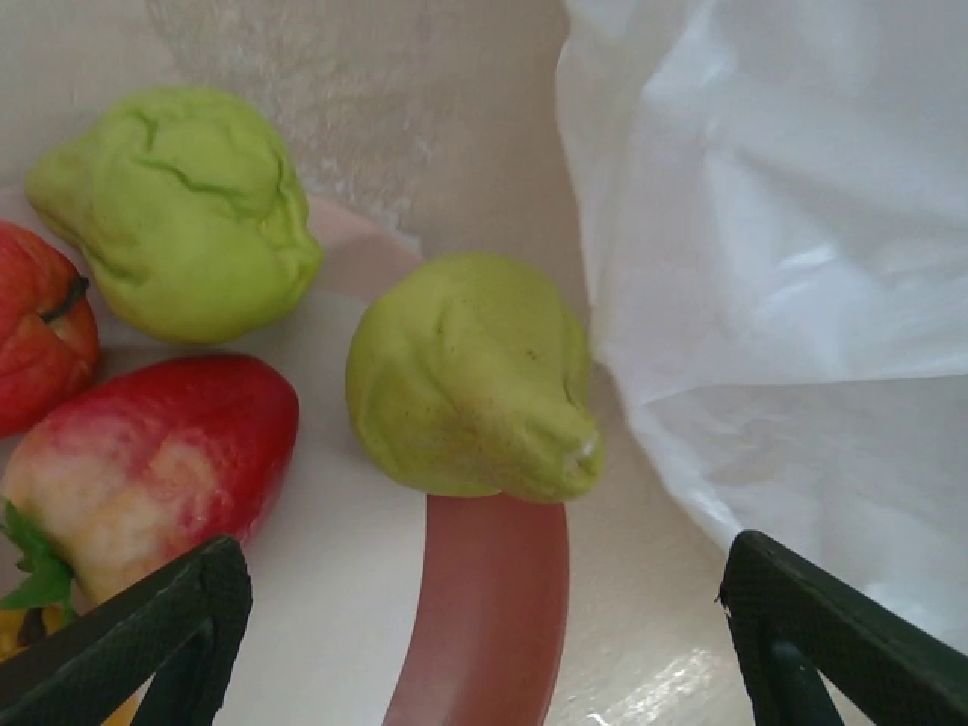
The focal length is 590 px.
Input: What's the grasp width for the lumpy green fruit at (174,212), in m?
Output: Roughly 0.060 m.
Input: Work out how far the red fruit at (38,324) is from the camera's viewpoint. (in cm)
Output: Around 14.6 cm.
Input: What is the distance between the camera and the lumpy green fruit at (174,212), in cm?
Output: Its depth is about 13.8 cm.
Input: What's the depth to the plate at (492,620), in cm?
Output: About 19.0 cm.
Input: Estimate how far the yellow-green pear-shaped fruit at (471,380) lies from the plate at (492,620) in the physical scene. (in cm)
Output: About 9.8 cm.
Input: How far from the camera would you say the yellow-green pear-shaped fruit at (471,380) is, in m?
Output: Looks like 0.134 m.
